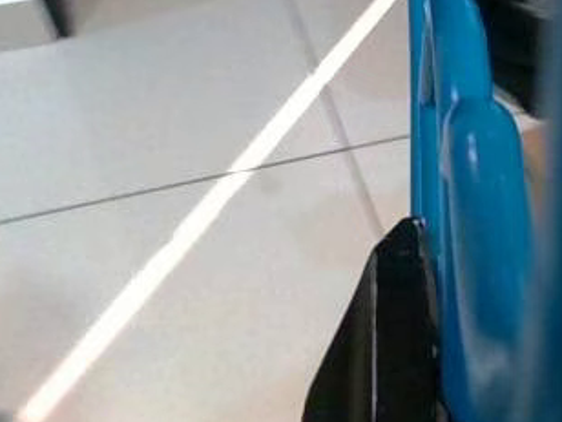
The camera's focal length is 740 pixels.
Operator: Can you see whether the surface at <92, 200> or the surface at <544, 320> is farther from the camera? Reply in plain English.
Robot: The surface at <92, 200> is further.
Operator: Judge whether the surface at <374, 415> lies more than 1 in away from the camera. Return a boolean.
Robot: True
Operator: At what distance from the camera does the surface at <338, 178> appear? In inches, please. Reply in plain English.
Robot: It's roughly 38.5 in from the lens.
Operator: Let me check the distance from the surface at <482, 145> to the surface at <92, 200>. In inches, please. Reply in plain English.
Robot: Best guess: 36.9 in.
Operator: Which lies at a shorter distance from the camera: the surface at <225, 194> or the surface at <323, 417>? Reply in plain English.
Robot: The surface at <323, 417> is closer.
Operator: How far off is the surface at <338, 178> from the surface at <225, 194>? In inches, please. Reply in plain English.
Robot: Roughly 5.8 in.
